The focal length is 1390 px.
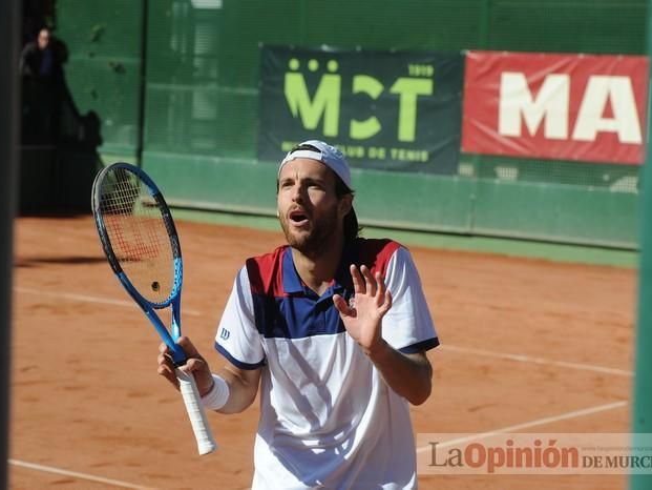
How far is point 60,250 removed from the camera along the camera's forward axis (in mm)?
16010

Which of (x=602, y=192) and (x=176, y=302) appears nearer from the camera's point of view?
(x=176, y=302)

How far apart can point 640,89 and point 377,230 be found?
399 centimetres

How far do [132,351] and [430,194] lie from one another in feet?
25.9

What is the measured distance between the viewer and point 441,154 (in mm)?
17565

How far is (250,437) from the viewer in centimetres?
803

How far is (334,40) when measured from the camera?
1822cm

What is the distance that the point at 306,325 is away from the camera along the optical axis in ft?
12.5

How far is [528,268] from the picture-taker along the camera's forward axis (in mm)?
16192

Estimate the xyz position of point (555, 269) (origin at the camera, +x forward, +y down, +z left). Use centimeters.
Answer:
(1618, 29, -267)

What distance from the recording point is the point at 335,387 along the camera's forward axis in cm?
377

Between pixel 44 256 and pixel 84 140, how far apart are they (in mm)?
5027

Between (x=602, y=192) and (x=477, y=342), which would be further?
(x=602, y=192)

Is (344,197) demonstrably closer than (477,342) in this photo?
Yes

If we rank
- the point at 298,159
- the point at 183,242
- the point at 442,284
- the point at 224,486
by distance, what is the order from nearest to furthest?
the point at 298,159 < the point at 224,486 < the point at 442,284 < the point at 183,242

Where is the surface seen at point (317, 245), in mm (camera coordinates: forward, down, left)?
(3816, 1, 23)

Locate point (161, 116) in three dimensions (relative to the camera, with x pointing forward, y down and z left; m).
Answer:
(19.59, -1.81, 2.32)

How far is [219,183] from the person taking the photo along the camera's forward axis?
19154mm

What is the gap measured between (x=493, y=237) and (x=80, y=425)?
32.6 ft

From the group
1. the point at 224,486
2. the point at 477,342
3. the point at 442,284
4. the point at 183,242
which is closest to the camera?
the point at 224,486

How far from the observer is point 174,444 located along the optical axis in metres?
7.87

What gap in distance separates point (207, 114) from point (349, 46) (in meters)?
2.38

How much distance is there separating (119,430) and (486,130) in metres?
9.92
